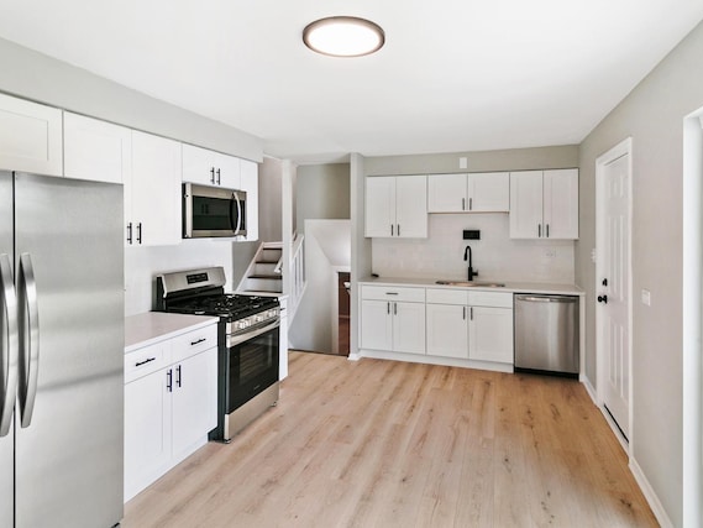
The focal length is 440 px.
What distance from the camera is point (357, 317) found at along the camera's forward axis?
528 cm

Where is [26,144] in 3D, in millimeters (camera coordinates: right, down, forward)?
(-1637, -604, 2235)

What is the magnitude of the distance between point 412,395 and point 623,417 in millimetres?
1687

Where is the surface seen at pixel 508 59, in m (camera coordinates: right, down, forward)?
(0.83, -1.08, 2.34)

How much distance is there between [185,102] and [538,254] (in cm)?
395

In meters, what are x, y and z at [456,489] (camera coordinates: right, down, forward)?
(0.62, 1.33, 2.61)

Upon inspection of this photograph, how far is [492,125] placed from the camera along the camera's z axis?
3788mm

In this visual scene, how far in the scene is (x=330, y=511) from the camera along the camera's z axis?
240 centimetres

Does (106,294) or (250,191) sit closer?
(106,294)

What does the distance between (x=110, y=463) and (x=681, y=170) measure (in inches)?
121

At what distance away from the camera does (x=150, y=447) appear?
2.58 metres

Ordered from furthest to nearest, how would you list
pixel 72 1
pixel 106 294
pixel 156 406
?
pixel 156 406 → pixel 106 294 → pixel 72 1

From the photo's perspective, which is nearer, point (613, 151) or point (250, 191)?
point (613, 151)

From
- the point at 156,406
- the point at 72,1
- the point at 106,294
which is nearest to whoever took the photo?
the point at 72,1

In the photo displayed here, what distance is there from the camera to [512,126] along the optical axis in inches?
151

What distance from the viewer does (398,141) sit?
448cm

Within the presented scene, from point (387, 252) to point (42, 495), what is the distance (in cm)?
436

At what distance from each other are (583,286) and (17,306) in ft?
14.7

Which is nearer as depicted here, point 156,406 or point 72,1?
point 72,1

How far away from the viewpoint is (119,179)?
9.09 feet

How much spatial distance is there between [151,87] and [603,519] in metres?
3.58

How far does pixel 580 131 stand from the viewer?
4.03 m

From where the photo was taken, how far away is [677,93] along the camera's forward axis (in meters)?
2.13
